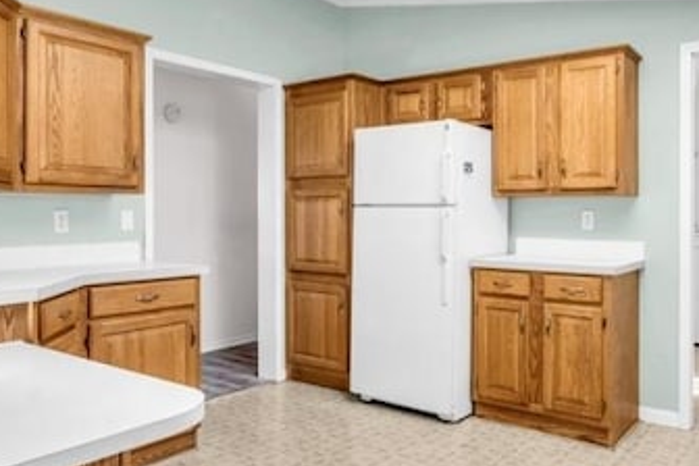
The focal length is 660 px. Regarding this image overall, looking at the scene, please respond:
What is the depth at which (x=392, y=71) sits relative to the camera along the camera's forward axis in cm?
481

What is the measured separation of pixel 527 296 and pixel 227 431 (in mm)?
1807

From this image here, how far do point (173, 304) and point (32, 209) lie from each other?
2.69 feet

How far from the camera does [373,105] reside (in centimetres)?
452

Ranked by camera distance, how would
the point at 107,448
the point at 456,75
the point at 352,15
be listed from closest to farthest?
the point at 107,448 < the point at 456,75 < the point at 352,15

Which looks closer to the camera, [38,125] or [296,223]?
[38,125]

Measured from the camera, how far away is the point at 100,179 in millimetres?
3224

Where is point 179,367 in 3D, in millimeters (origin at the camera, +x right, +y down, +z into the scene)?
(-808, 642, 3246)

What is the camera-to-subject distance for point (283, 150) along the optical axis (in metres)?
4.64

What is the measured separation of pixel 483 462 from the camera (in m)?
3.20

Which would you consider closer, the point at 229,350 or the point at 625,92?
the point at 625,92

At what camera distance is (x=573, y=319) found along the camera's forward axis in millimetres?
3481

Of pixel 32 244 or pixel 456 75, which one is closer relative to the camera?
pixel 32 244

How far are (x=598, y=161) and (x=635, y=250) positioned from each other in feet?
1.99

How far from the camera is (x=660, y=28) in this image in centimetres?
367

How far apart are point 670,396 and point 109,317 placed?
3.03 m

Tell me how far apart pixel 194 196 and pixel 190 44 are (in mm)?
1829

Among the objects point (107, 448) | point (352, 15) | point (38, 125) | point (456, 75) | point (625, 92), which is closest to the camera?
point (107, 448)

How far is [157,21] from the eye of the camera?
379 centimetres

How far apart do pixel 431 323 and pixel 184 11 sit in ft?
7.70

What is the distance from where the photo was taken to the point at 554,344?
3.55 m

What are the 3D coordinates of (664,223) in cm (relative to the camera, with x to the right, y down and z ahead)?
(181, -6, 368)

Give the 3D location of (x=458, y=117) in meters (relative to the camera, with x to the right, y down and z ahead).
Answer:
(0.71, -0.75, 4.20)
